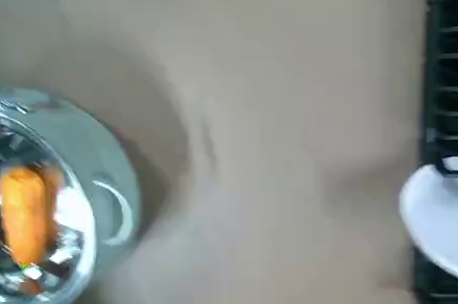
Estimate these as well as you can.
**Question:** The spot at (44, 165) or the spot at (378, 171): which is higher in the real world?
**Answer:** The spot at (44, 165) is higher.

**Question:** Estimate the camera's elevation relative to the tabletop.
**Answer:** The camera is at 49.9 cm.

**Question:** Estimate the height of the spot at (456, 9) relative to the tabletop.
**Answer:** Its height is 3.1 cm.

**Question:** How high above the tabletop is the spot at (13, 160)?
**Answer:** It's 5.5 cm up.

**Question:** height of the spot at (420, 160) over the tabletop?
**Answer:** It's 0.0 cm up.

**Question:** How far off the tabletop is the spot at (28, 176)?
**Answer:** It's 7.6 cm up.

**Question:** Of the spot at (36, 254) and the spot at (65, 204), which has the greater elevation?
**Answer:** The spot at (36, 254) is higher.

